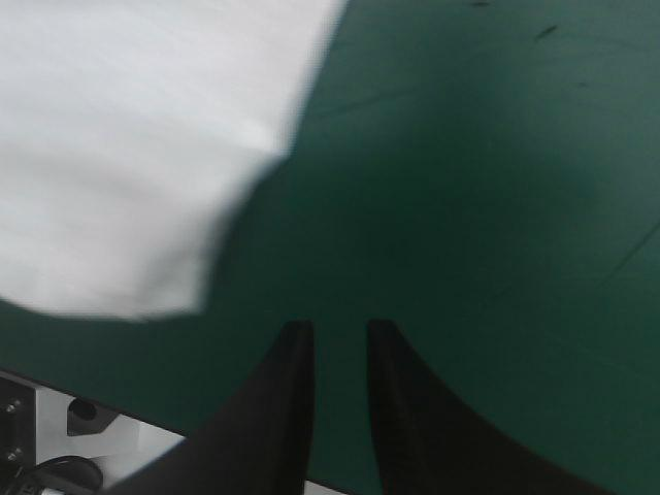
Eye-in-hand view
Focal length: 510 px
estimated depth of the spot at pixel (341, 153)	15 cm.
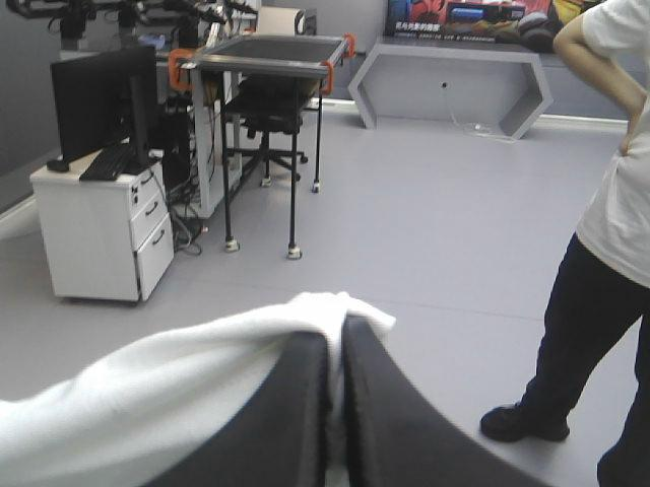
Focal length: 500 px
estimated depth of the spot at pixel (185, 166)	280 cm.
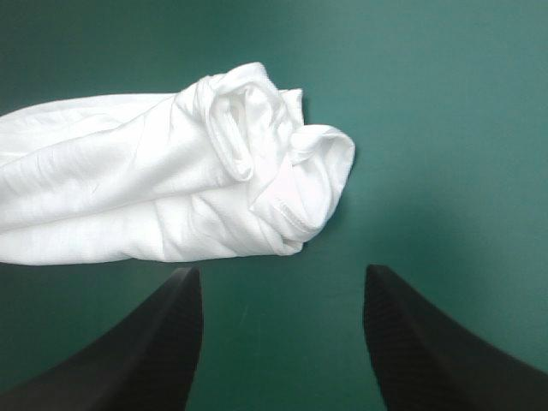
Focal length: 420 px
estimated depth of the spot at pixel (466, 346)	8 cm.
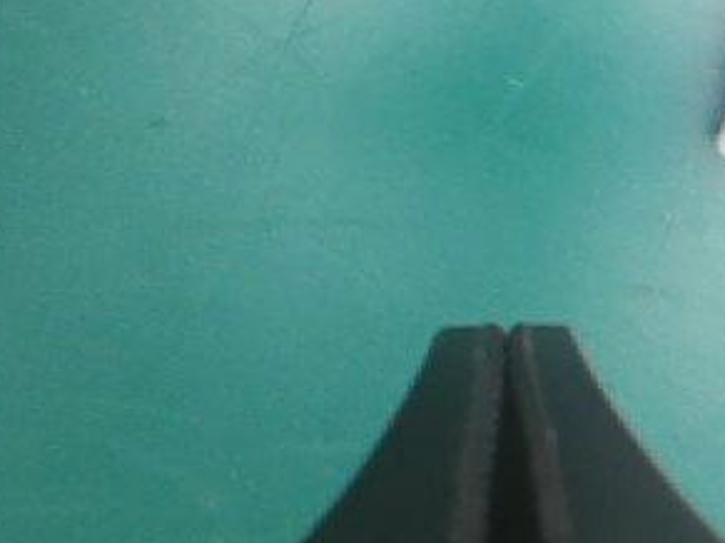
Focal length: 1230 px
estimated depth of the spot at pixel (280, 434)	23 cm.
